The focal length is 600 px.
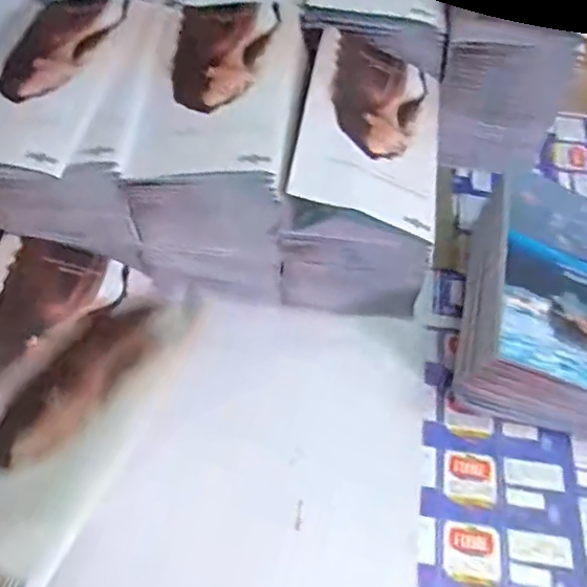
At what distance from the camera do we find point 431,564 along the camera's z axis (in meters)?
0.38

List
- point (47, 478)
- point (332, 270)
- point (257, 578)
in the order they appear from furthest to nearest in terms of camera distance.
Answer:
point (332, 270) > point (257, 578) > point (47, 478)

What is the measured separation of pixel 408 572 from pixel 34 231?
1.166ft

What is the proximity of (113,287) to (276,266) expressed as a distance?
0.382ft

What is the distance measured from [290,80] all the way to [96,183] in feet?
0.50

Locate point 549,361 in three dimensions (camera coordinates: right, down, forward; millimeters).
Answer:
(159, 42, 375)

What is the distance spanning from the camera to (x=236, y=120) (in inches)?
16.03

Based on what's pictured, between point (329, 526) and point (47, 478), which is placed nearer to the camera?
point (47, 478)

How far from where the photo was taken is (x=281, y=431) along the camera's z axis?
1.369 feet

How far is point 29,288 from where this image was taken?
0.40 m

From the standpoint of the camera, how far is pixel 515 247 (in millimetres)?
422

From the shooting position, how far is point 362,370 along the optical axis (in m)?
0.45

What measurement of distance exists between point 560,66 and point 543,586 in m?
0.38

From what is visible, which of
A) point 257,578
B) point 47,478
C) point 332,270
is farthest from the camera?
point 332,270

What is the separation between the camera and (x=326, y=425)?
42.4cm

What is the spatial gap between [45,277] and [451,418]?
0.993ft

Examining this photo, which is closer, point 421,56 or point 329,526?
point 329,526

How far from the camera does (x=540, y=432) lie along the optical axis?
43.2 centimetres

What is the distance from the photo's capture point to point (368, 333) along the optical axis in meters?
0.47

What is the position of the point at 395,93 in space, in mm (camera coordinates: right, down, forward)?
(78, -153, 462)

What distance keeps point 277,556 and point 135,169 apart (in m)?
0.26

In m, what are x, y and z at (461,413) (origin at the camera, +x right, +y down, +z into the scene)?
(0.122, 0.087, 0.439)

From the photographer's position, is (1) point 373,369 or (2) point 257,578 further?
(1) point 373,369
